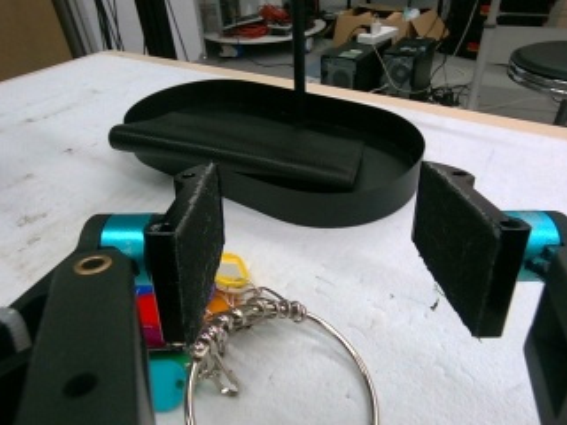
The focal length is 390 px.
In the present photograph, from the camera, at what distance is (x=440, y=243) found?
0.10m

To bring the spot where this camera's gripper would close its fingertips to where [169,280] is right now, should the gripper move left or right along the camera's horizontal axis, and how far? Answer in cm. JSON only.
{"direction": "left", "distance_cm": 3.3}

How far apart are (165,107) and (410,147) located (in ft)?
0.89

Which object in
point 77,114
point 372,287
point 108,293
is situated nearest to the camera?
point 108,293

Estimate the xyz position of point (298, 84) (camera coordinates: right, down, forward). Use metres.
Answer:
(0.015, -0.126, 0.378)

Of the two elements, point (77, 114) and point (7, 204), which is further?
point (77, 114)

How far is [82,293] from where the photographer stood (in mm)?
64

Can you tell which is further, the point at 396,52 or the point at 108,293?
the point at 396,52

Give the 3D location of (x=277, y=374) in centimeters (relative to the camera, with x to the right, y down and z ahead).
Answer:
(-0.3, 7.9, 18.8)

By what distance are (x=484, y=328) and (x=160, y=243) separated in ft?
0.23

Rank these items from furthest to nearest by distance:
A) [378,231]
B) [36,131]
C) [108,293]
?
[36,131] → [378,231] → [108,293]

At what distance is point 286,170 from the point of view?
0.27 metres

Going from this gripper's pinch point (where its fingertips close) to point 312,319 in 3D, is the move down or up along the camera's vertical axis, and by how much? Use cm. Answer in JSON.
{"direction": "down", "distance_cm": 5.0}

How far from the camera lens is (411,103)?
47.4 cm

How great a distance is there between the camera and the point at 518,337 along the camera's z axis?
195mm

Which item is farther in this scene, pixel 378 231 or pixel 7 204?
pixel 7 204

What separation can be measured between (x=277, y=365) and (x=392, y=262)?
0.324ft

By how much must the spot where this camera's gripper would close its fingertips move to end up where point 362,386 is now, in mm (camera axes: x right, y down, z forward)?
(27, 76, 68)

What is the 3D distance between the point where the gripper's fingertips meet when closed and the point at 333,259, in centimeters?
13.9

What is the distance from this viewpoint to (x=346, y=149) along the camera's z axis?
0.36m

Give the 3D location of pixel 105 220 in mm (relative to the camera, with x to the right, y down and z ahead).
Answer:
(-40, 2, 87)

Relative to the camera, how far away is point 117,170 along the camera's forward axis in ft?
1.16

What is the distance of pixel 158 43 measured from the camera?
4.701 ft

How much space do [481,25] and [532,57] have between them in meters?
1.70

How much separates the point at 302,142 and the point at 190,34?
99.89 inches

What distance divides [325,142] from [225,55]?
2815 mm

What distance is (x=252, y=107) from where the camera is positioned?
433 mm
